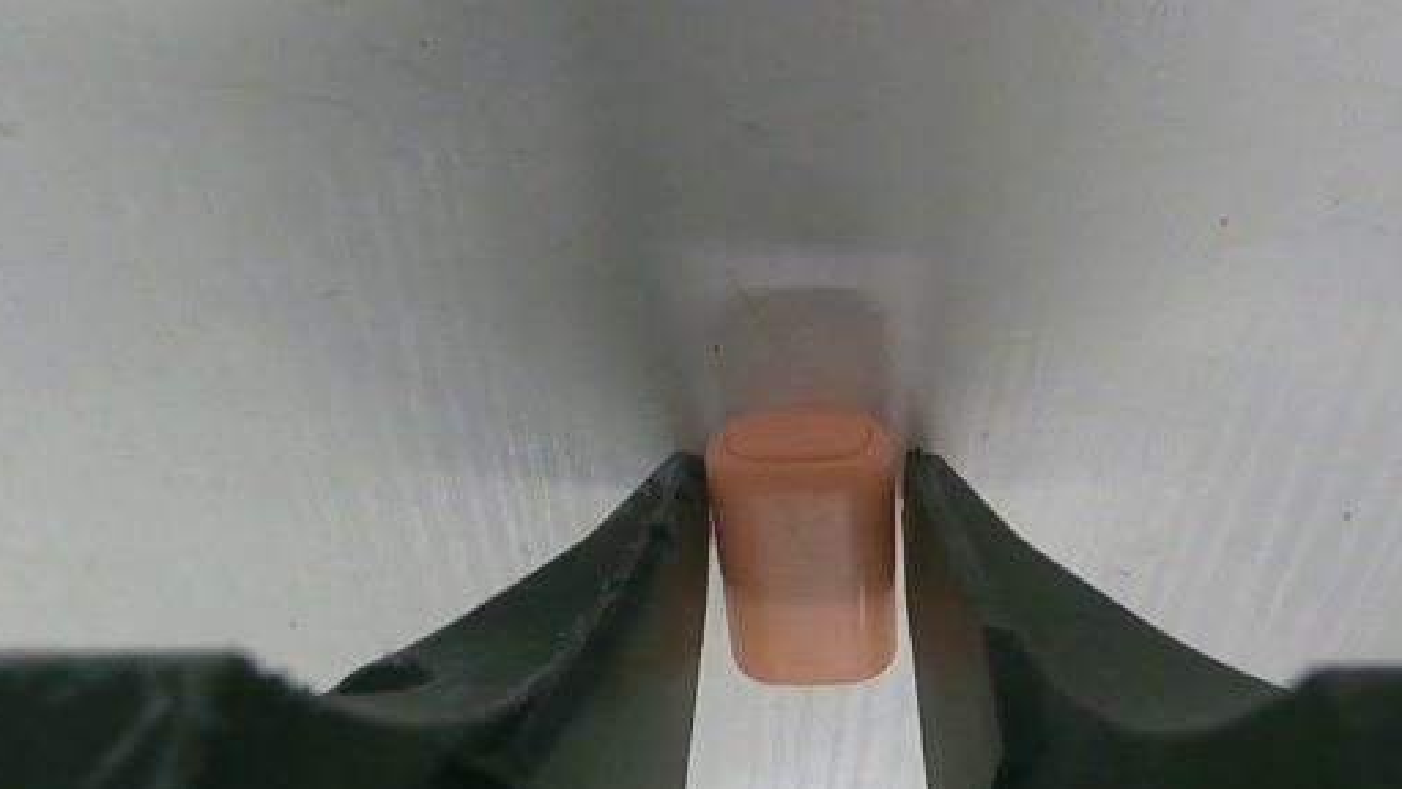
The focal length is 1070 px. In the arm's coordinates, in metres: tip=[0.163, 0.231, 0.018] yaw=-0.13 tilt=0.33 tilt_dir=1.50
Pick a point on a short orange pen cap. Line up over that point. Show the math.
Short orange pen cap: at (803, 480)
Where the gripper would land: (807, 479)
Error right in the picture ≈ 0.000 m
Error up in the picture ≈ 0.009 m
Picture right, in the arm's axes = (cos(yaw), sin(yaw)) = (cos(-0.13), sin(-0.13)) = (0.992, -0.130)
Picture up, in the arm's axes = (-sin(yaw), cos(yaw)) = (0.130, 0.992)
Move = error right × picture right + error up × picture up = 0.000 × (0.992, -0.130) + 0.009 × (0.130, 0.992) = (0.001, 0.009) m
Goal = tip + move = (0.163, 0.231) + (0.001, 0.009) = (0.164, 0.240) m
Distance to move = √(0.001² + 0.009²) = 0.009 m
Lined up to begin with (within 0.02 m)? 0.009 < 0.02, so yes
